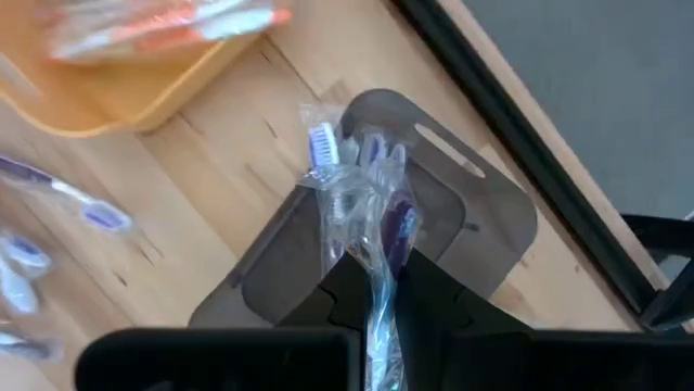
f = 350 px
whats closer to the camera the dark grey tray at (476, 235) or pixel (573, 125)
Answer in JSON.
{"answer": "dark grey tray at (476, 235)"}
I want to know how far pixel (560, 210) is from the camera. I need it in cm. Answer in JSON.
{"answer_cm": 28.7}
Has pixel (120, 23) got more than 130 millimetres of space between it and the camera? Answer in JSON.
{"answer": true}
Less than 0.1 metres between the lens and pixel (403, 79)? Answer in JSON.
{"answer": false}
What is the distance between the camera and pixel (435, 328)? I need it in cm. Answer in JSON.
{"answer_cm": 6.3}
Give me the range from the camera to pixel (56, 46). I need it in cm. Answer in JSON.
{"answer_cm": 23.0}
